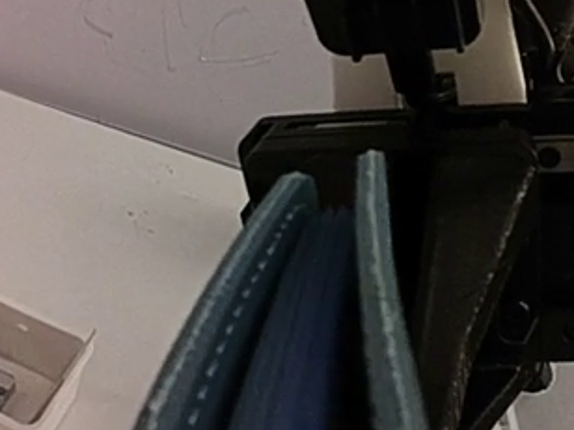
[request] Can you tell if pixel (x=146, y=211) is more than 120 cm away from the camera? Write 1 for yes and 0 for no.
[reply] 0
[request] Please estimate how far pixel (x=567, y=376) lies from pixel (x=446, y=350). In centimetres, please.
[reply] It's about 60.8 cm.
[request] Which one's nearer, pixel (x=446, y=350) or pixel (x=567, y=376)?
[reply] That's pixel (x=446, y=350).
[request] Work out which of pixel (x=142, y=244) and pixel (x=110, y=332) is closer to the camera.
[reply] The closer one is pixel (x=110, y=332).
